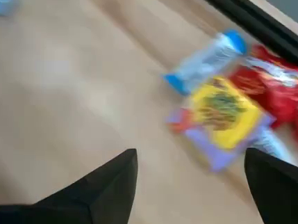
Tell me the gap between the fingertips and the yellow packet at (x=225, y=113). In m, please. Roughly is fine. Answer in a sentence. The gap is 0.13 m.
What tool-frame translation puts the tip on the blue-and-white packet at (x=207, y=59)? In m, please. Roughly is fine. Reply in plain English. 0.02 m right, 0.03 m up and 0.15 m forward from the fingertips.
